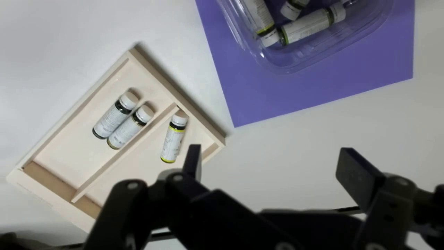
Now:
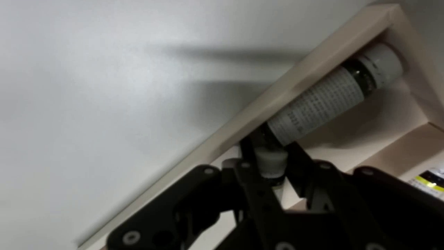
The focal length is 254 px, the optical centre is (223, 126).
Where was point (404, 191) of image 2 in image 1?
on the gripper
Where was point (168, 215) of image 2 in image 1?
on the gripper
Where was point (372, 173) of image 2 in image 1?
on the gripper
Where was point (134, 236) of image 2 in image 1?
on the gripper
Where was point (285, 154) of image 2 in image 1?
moved
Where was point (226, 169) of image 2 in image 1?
on the gripper
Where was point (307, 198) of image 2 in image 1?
on the gripper
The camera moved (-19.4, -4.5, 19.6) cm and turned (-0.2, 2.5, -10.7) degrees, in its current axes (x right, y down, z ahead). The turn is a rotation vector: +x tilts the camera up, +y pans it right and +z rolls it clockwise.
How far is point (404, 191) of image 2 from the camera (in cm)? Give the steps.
Match in image 1: it moves with the camera, so can't triangulate
Depth ≈ 10.7 cm
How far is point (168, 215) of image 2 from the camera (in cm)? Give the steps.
Match in image 1: it moves with the camera, so can't triangulate
Depth ≈ 9.0 cm
